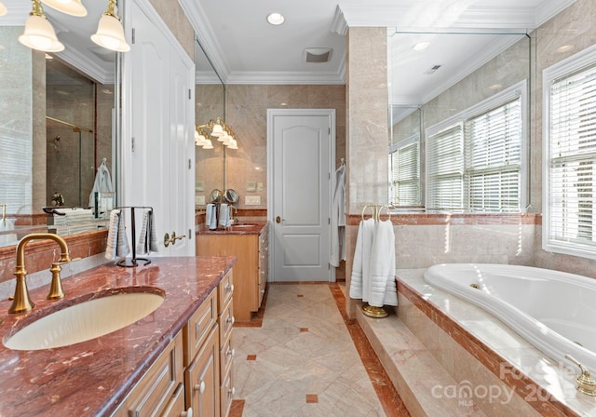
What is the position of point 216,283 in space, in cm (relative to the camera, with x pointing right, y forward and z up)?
(-33, 121, -31)

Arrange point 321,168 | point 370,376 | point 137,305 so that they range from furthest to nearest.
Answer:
point 321,168 → point 370,376 → point 137,305

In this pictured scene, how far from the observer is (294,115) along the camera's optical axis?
13.0 ft

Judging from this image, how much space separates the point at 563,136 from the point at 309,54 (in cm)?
256

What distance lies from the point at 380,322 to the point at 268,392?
1008 millimetres

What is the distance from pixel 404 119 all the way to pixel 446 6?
1009 mm

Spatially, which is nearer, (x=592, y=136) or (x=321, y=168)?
(x=592, y=136)

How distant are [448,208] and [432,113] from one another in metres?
0.92

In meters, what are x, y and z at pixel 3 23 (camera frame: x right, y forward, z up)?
(-0.93, 0.94, 0.58)

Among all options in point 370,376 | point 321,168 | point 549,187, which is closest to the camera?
point 370,376

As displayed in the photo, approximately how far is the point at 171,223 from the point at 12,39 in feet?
4.45

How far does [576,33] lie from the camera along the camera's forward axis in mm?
2217

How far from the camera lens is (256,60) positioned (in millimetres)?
3559

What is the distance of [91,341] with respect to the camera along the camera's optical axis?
68 centimetres

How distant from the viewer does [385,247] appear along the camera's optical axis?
2.43 meters

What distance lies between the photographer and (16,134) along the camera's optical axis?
0.98 metres

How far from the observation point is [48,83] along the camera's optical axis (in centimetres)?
110

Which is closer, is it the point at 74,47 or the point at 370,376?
the point at 74,47

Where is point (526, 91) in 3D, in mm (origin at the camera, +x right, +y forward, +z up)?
(2069, 2680, 1057)

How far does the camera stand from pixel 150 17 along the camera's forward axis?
179cm

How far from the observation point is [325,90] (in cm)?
399

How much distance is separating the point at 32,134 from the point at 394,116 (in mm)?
2558
